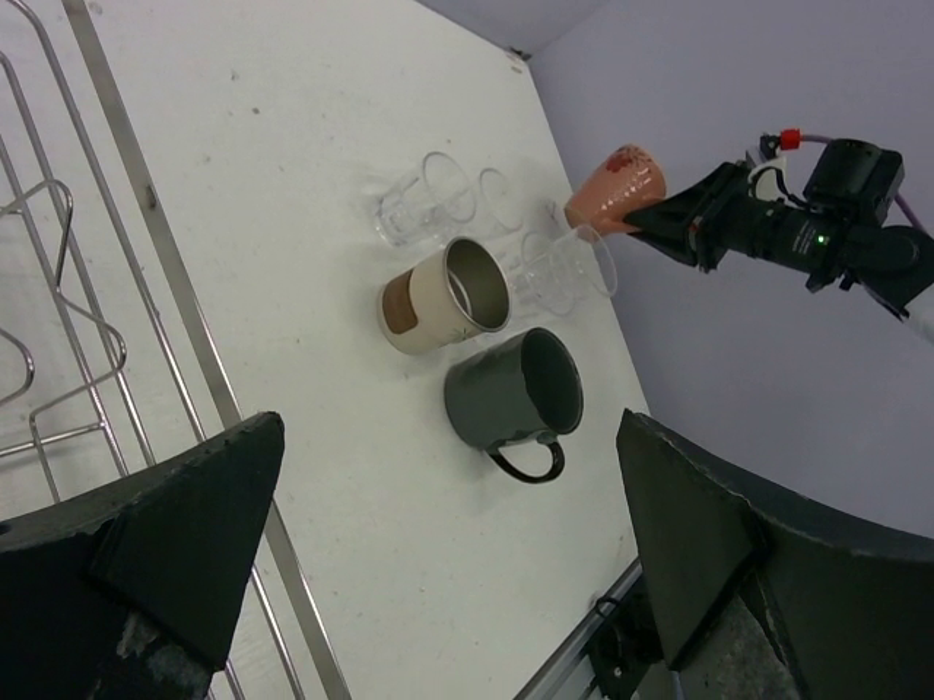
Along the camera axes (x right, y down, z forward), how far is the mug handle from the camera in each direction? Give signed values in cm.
6.4, 7.7, 45.5

